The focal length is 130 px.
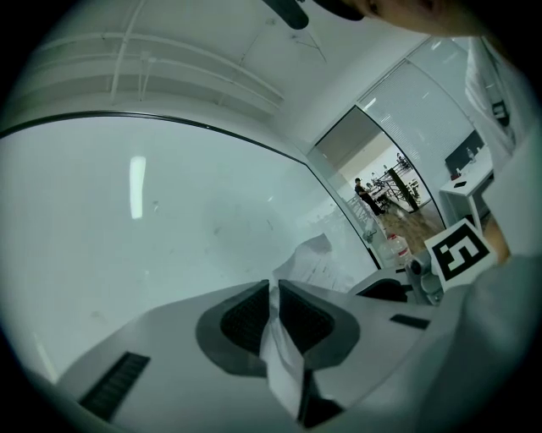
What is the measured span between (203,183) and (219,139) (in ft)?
0.444

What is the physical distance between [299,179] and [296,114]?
213.2 centimetres

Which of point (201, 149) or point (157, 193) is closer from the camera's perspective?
point (157, 193)

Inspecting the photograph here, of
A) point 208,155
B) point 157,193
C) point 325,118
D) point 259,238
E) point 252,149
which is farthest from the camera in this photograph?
point 325,118

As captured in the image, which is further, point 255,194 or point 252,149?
point 252,149

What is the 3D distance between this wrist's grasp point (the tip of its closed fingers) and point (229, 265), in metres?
0.047

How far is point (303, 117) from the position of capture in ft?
5.711

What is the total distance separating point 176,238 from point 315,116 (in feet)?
7.733

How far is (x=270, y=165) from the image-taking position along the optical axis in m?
0.297

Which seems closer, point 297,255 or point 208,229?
point 208,229

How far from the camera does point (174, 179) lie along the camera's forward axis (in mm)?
107

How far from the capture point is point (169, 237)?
8.0 cm

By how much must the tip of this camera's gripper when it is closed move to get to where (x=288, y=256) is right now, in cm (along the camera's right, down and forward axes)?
(1.3, -0.2, 4.6)

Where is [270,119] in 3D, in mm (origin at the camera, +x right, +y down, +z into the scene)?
(-26, -1786, 2020)

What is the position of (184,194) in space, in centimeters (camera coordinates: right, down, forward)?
(-8.4, -2.1, 10.7)

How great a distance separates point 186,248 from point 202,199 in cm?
5.4

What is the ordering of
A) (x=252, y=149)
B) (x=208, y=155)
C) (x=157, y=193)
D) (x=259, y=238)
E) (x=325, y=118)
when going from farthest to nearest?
(x=325, y=118) → (x=252, y=149) → (x=208, y=155) → (x=259, y=238) → (x=157, y=193)

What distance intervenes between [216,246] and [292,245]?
0.348 ft

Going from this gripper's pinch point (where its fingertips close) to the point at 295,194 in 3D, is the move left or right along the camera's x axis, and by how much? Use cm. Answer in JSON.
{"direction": "right", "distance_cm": 4.7}

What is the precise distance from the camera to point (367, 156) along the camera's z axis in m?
2.289

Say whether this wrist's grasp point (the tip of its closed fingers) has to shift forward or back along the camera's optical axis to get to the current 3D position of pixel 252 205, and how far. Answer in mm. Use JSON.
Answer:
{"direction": "forward", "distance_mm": 56}

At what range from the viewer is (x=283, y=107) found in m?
1.845

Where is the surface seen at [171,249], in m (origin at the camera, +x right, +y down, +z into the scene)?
(-0.072, 0.024, 0.076)

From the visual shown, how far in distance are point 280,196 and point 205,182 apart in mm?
138

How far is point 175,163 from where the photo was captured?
4.58 inches

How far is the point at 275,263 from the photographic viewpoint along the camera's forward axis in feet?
0.447

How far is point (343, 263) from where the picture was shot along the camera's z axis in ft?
0.866
